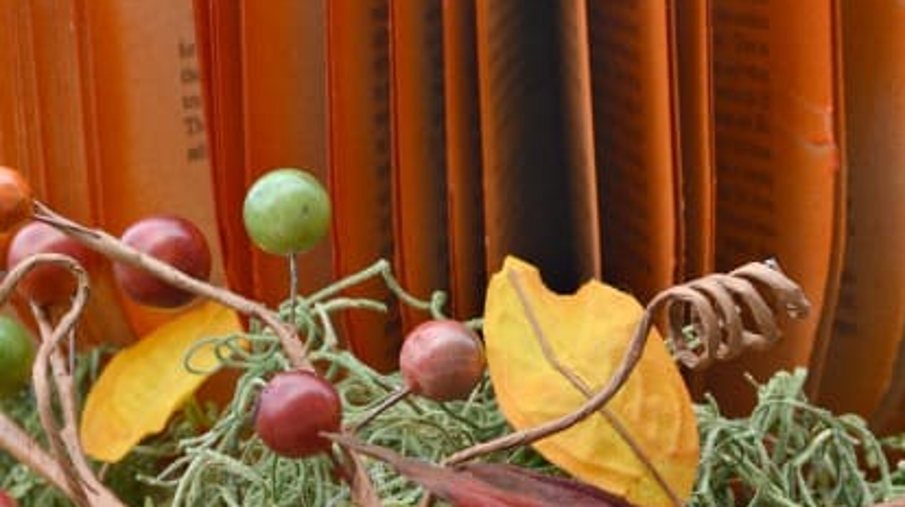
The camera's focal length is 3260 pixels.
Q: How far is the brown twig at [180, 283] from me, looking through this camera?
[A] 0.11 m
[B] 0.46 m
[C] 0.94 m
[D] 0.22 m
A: B
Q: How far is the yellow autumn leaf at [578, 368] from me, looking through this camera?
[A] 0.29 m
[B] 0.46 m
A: B
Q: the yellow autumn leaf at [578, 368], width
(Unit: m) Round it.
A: 0.02 m
